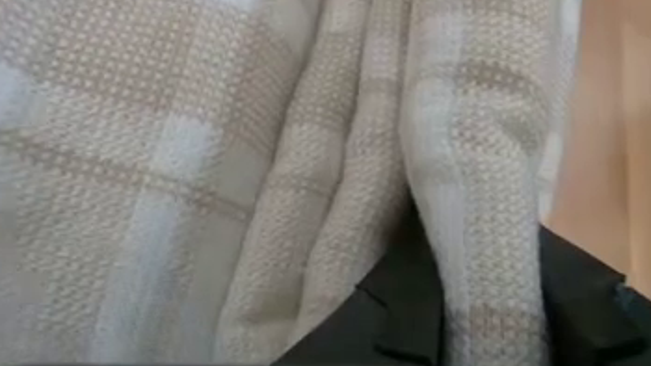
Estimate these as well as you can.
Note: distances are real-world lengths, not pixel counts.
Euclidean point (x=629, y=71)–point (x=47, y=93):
16.2 centimetres
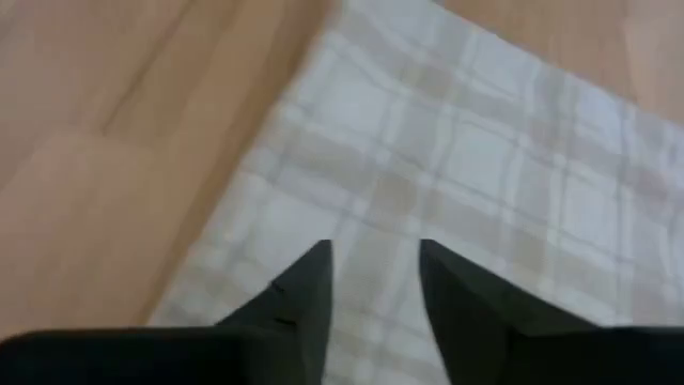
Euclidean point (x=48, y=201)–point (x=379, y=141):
14.7 centimetres
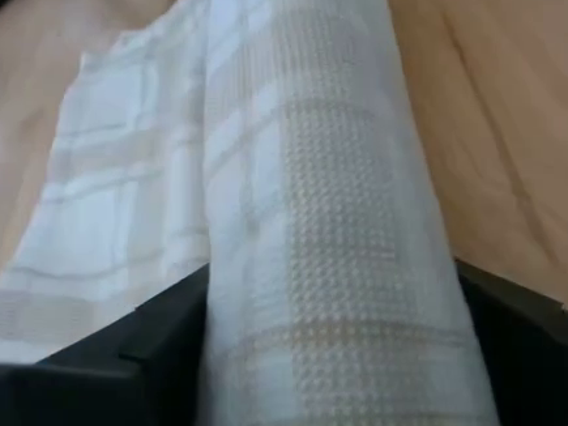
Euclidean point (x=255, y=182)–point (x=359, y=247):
2.7 centimetres
